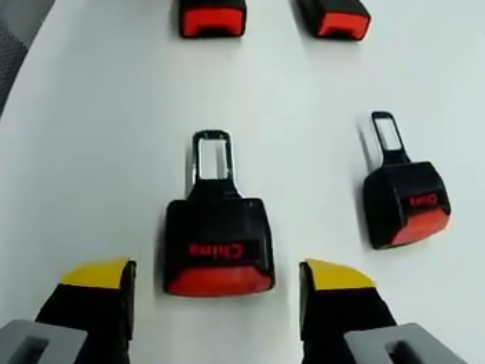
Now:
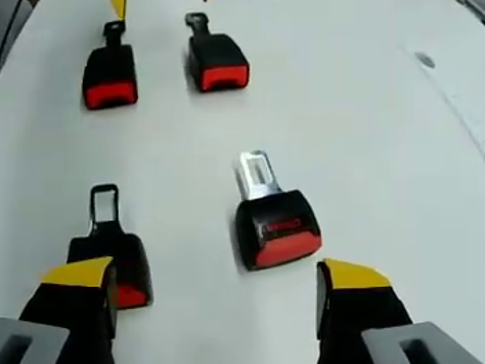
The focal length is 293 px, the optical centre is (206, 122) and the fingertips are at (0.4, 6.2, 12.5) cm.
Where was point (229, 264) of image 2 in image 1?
[354, 238]
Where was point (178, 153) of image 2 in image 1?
[295, 102]
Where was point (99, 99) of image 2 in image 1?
[198, 27]
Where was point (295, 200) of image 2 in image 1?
[427, 173]
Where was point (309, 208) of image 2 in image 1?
[442, 185]
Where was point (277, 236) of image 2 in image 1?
[416, 211]
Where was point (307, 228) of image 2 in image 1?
[442, 206]
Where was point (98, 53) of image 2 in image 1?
out of view
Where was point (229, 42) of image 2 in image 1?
out of view
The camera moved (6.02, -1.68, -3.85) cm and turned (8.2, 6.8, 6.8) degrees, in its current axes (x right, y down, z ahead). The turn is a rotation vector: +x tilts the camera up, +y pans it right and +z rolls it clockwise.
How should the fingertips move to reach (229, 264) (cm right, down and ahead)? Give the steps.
In image 1: (354, 238)
Lens distortion: too large to triangulate
Estimated depth: about 18.1 cm
Right of the camera: about 1.5 cm
Down from the camera: about 9.6 cm
From the fingertips = (right, down, depth) - fingertips = (1.5, 9.6, 18.1) - (0.4, 6.2, 12.5) = (1.1, 3.4, 5.6) cm
Is that point where the fingertips would close? no
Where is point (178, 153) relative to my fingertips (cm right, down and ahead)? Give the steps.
In image 1: (295, 102)
Lens distortion: small
Corrected for the turn = (295, 102) rotated by (-8.2, -6.8, -6.8) degrees = (258, 136)
Parallax in x = 258 - 178 = 80 px
Pixels from centre = 258 - 206 = 52 px
Depth = (focal length * move right - pixels from centre * move ahead) / parallax = (293 * 6.02 - 52 * (-3.85)) / 80 = (1763.86 - (-200.2)) / 80 = 1964.06 / 80 = 24.6 cm
Right of the camera = (x - centre x) * depth / focal length = (178 - 206) * 24.6 / 293 = -2.4 cm
Down from the camera = (y - centre y) * depth / focal length = (153 - 122) * 24.6 / 293 = 2.6 cm
From the fingertips = (right, down, depth) - fingertips = (-2.4, 2.6, 24.6) - (0.4, 6.2, 12.5) = (-2.8, -3.6, 12.1) cm
Is that point where the fingertips would close? no
